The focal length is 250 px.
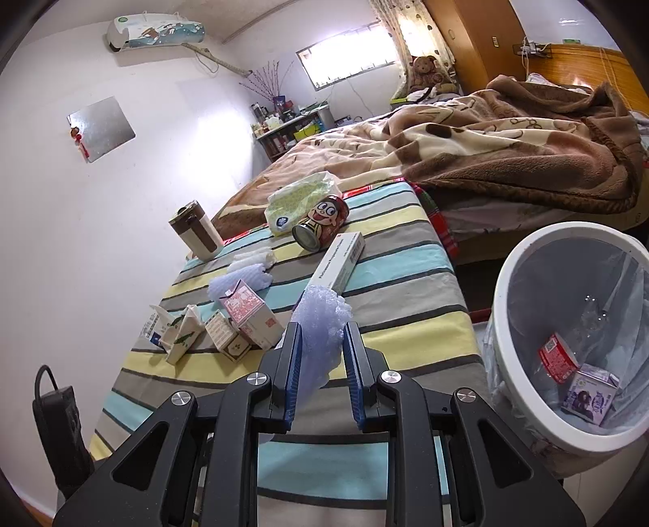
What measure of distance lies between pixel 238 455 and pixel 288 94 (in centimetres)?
293.8

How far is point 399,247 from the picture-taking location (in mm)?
286

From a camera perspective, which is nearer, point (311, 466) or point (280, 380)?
point (280, 380)

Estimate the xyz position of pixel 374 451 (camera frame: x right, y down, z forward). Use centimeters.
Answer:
(3.8, 12.5, 13.4)

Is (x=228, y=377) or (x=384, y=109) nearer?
(x=228, y=377)

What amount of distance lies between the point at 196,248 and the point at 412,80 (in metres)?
2.436

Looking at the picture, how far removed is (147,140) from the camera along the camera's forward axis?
46.12 inches

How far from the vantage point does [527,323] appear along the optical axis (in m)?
0.206

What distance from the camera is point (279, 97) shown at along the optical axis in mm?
2247

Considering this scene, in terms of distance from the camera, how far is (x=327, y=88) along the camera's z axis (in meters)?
2.132

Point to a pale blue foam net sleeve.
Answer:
(320, 320)

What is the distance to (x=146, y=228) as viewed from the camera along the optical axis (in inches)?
46.19

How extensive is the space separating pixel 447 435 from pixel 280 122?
2653 mm

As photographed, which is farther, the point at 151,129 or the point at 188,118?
the point at 188,118

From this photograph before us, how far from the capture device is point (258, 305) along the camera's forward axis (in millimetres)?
236

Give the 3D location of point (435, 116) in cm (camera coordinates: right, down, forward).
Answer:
(40.0, -52.5, 67.1)

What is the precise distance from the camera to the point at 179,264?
4.476 feet

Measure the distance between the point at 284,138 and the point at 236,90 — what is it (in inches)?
30.55
